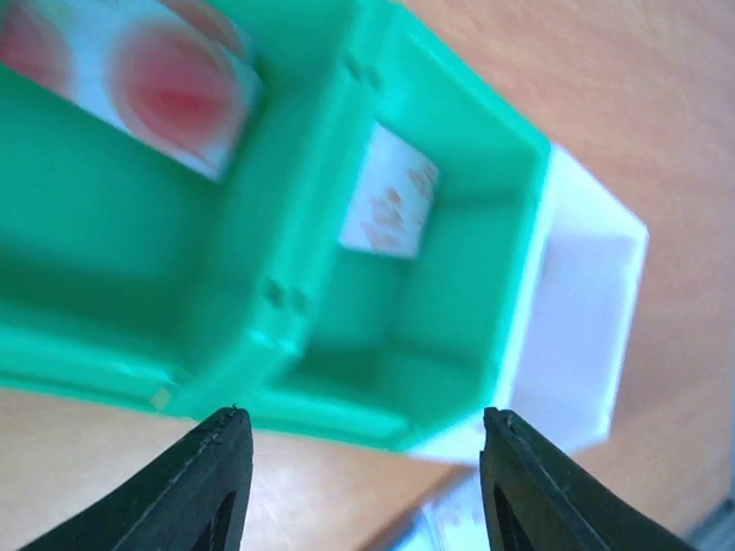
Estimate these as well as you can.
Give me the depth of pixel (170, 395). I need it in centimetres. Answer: The camera is 17.6 cm from pixel (170, 395).
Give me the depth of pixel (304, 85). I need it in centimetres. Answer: The camera is 18.7 cm from pixel (304, 85).
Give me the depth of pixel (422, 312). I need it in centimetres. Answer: The camera is 27.0 cm from pixel (422, 312).
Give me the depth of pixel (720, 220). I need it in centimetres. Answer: The camera is 61.1 cm from pixel (720, 220).
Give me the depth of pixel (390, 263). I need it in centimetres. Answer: The camera is 28.4 cm from pixel (390, 263).
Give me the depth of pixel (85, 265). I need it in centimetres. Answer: The camera is 19.2 cm from pixel (85, 265).
